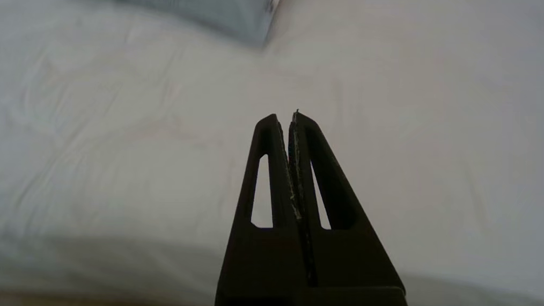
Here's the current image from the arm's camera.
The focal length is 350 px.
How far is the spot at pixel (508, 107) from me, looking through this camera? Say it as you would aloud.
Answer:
Forty-nine centimetres
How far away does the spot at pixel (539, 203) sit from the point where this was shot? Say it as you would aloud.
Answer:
Forty-one centimetres
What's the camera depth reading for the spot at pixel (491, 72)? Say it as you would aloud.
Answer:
Fifty-three centimetres
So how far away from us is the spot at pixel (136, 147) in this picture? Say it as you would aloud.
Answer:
Fifty-two centimetres
